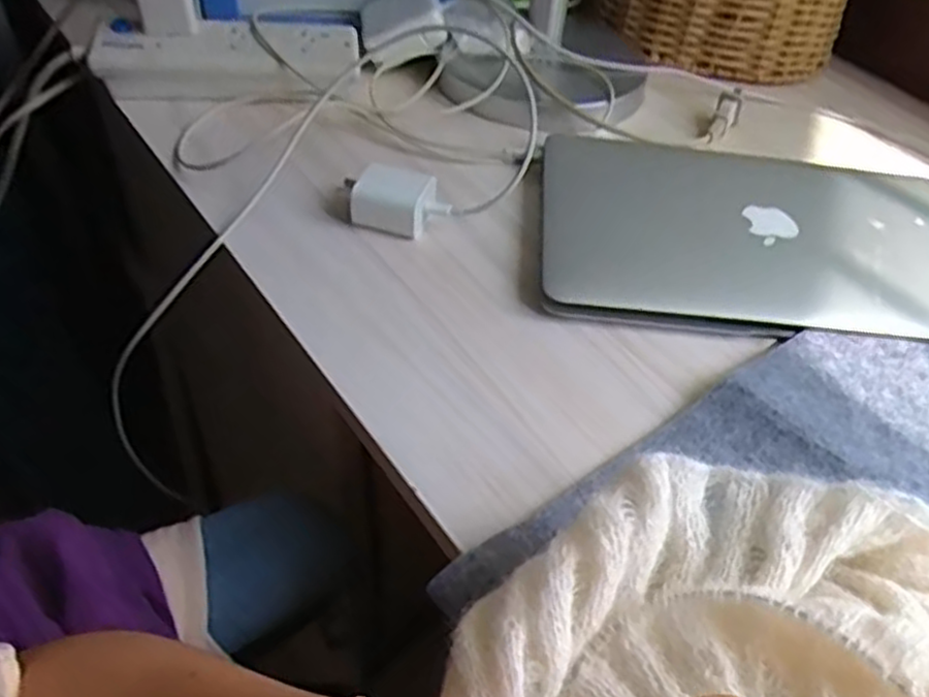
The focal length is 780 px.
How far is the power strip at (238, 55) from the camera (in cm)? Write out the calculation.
Endpoints: (88, 58), (357, 58)
Actual size ~ 20.0 cm
Size in the image = 357 - 88 = 269 px
Depth = focal length * actual size / size in the image = 780 * 20.0 / 269 = 58.0 cm
